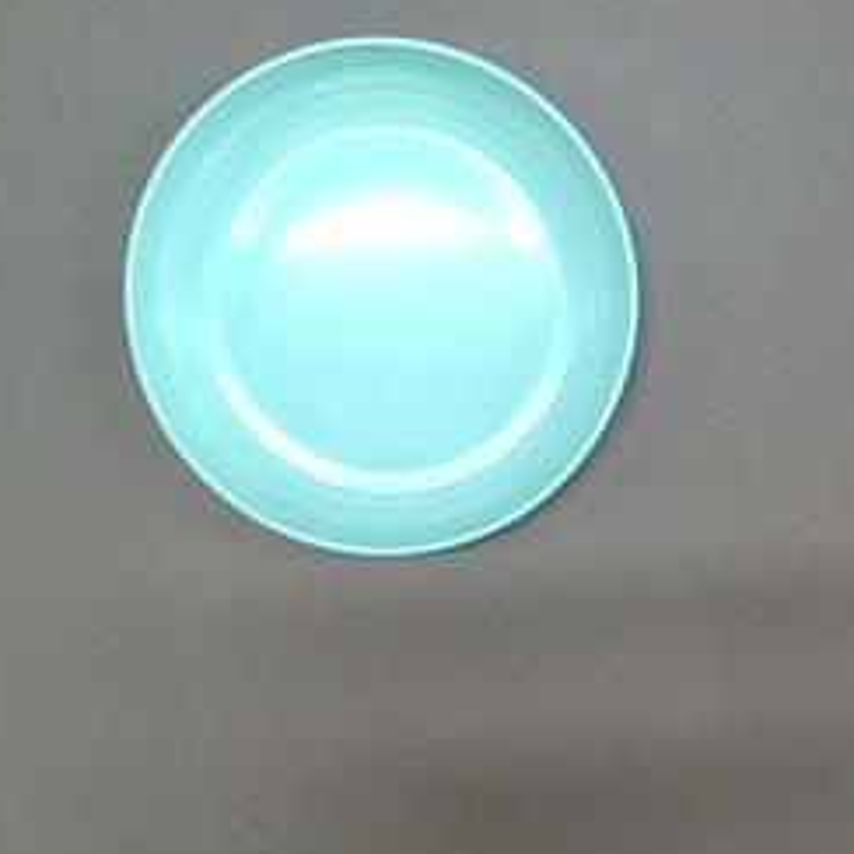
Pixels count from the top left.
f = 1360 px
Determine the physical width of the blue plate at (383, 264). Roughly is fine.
20 cm

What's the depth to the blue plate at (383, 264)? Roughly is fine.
55 cm

